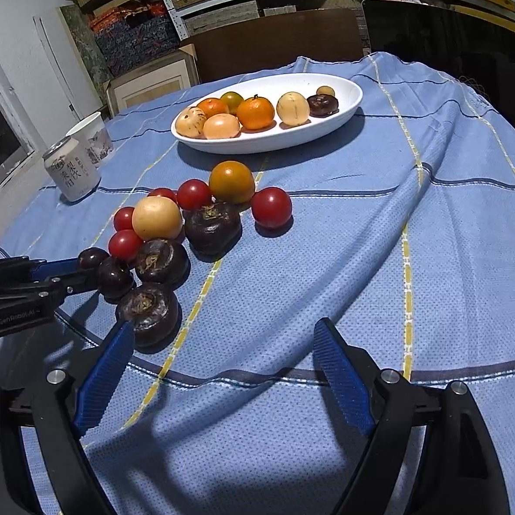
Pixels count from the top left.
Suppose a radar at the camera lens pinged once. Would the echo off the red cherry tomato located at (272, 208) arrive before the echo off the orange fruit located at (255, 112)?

yes

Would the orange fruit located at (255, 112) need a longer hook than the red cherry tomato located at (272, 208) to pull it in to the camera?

yes

